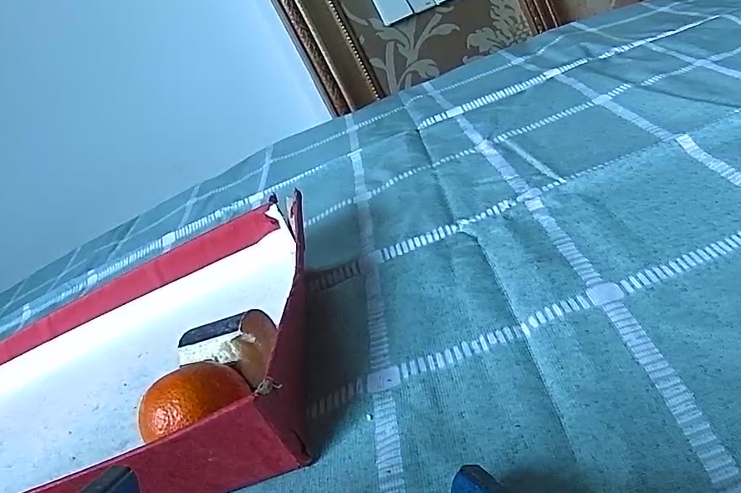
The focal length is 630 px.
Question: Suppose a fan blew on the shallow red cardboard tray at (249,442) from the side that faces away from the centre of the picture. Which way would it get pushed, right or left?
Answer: right

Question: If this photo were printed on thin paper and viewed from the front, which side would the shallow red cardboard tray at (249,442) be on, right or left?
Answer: left

